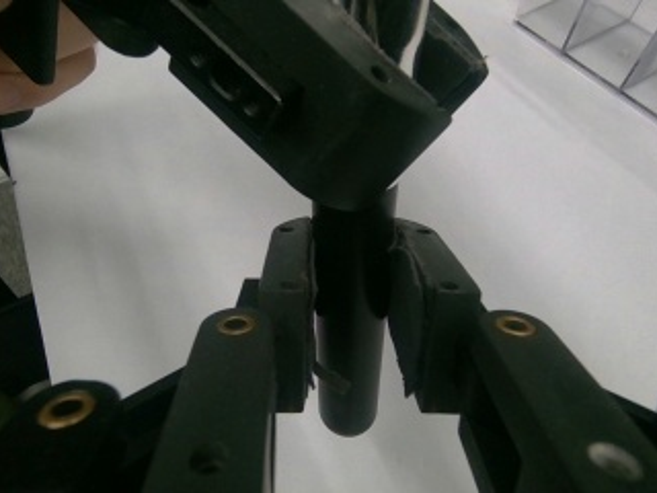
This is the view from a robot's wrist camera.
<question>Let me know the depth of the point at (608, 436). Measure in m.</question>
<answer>0.047m</answer>
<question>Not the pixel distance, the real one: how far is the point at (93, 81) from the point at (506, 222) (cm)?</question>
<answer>25.4cm</answer>
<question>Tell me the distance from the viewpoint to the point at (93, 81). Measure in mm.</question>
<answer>271mm</answer>
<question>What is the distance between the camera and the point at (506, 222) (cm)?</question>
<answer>20.9cm</answer>
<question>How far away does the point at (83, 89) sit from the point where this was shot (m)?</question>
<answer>0.268m</answer>
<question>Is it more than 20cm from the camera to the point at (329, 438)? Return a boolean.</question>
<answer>false</answer>
